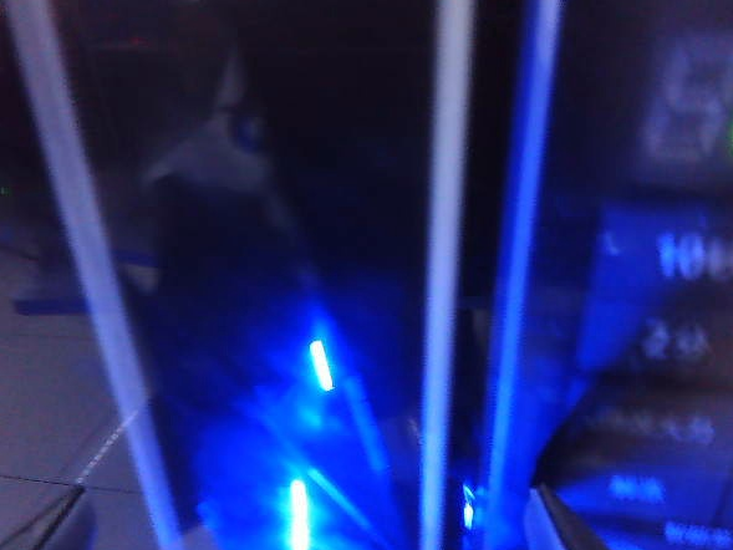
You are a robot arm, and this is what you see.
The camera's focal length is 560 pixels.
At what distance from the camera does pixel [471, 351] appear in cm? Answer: 9.8
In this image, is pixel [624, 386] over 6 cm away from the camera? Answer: yes
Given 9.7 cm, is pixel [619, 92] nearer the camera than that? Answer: yes
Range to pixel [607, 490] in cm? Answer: 9.8
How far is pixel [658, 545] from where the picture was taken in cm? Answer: 10.1
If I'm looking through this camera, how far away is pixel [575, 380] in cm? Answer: 8.9
